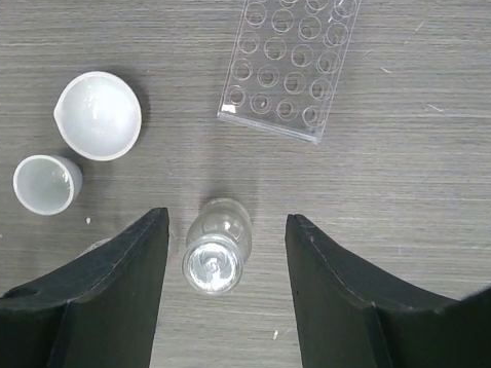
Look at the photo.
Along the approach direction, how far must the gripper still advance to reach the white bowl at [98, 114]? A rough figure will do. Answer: 0.15 m
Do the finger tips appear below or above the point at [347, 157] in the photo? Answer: below
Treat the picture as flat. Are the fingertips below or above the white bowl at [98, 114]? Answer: below
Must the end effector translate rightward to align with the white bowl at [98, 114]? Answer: no
